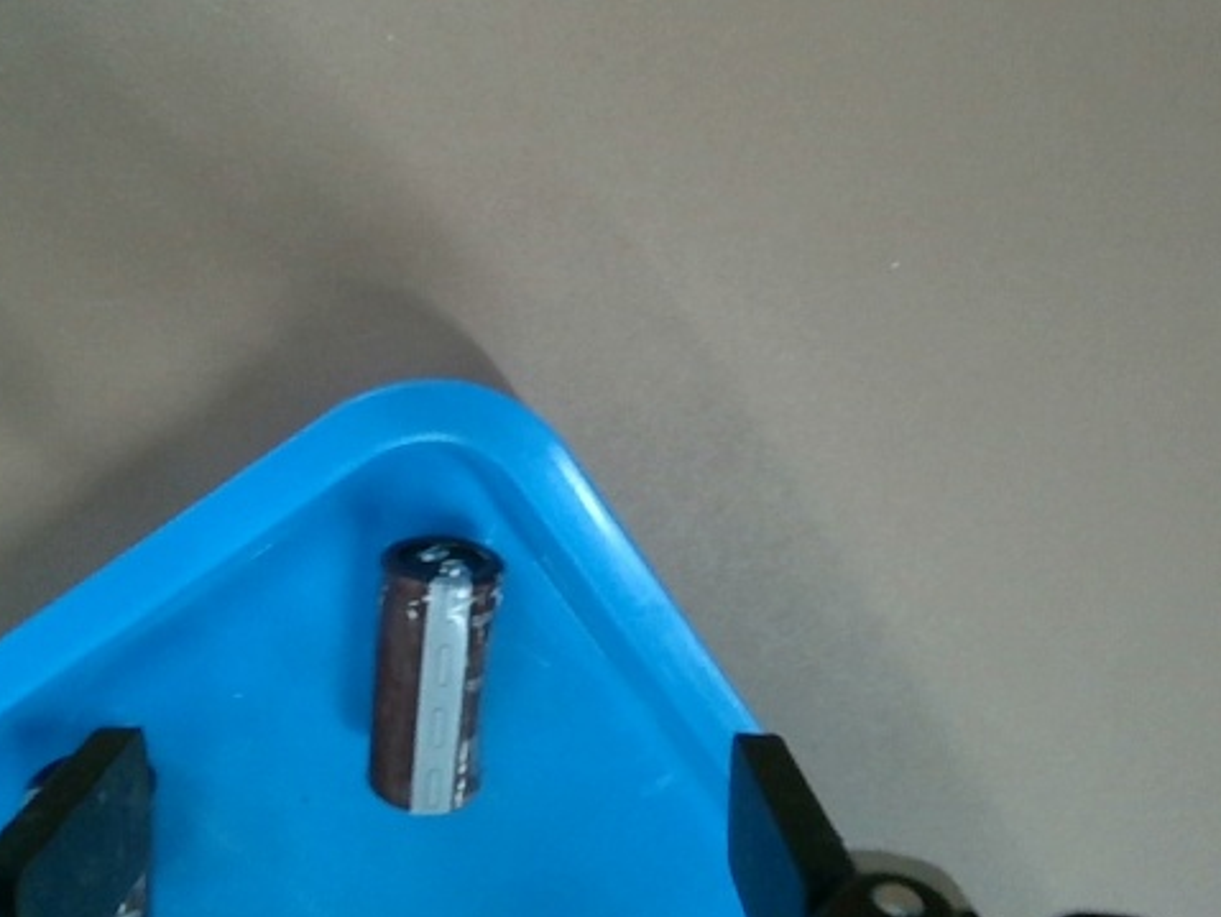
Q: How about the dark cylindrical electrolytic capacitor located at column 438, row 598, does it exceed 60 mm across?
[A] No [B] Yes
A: A
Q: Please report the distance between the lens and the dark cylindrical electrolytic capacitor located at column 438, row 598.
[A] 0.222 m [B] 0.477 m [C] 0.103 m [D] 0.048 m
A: A
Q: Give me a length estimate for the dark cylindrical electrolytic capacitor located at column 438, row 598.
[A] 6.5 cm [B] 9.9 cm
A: A
